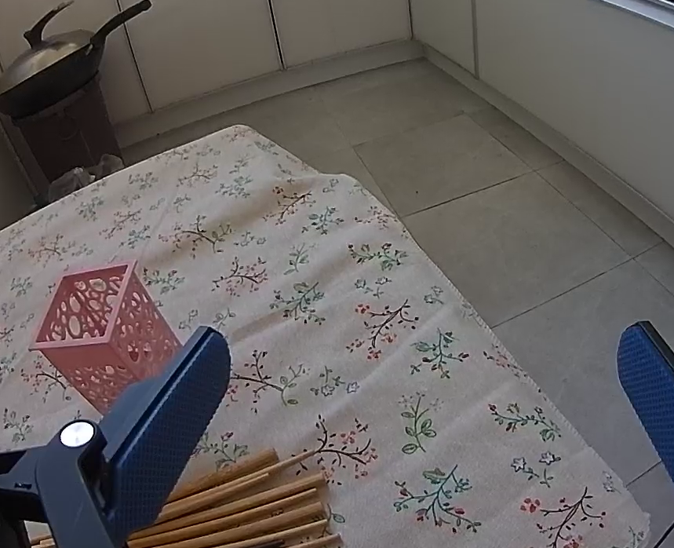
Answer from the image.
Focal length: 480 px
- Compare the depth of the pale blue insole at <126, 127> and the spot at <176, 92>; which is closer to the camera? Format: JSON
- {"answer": null}
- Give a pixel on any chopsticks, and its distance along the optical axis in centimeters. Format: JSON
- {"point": [229, 514], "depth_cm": 29.1}
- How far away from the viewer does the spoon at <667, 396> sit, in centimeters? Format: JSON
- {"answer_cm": null}
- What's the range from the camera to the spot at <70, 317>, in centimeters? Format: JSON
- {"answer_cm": 33.5}
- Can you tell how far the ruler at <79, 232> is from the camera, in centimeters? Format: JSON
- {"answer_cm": null}
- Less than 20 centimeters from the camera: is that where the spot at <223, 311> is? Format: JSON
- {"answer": false}
